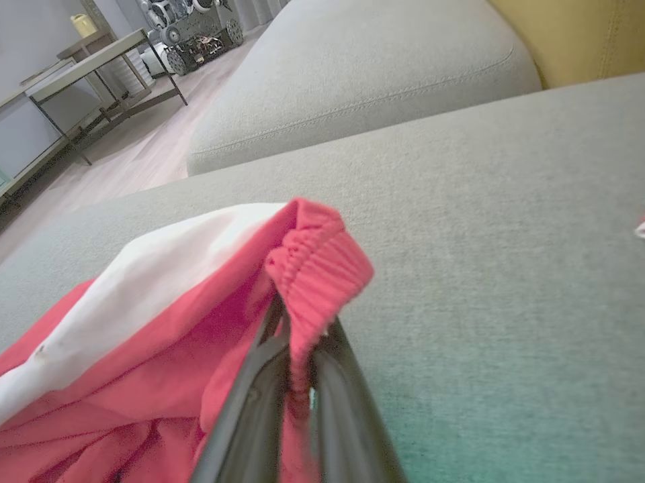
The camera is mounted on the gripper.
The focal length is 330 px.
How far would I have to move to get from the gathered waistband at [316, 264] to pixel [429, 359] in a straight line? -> 3.7 inches.
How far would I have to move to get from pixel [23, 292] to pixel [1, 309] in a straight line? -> 1.2 inches.
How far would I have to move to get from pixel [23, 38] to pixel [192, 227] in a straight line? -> 134.9 inches.
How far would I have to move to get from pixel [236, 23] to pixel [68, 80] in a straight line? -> 68.8 inches.
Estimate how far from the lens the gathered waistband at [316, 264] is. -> 3.0 inches.
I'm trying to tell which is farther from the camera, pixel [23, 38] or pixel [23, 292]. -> Pixel [23, 38].
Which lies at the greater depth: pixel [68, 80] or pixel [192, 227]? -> Pixel [68, 80].
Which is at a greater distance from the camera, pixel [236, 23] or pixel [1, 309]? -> Pixel [236, 23].
